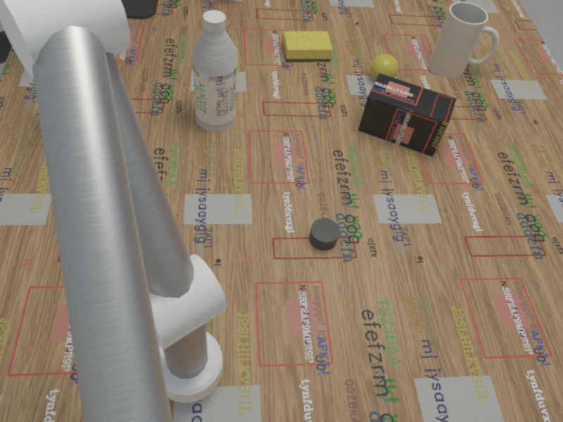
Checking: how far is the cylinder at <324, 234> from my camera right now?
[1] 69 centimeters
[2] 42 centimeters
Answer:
1
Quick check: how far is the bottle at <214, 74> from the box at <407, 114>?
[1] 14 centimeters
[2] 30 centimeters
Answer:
2
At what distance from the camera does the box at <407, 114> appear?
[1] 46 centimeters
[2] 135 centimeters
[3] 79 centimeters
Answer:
3
